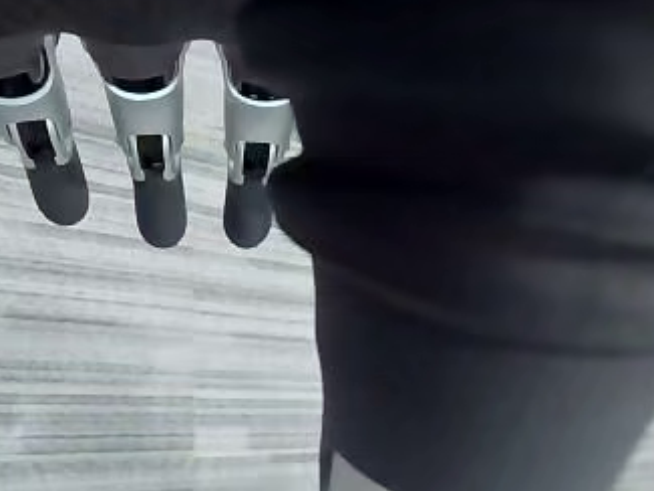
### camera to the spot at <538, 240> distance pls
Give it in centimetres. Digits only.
5.6

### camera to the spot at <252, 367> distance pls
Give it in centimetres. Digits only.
66.2

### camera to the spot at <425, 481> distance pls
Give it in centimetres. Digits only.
6.9

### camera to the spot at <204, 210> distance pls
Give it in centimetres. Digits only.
66.6

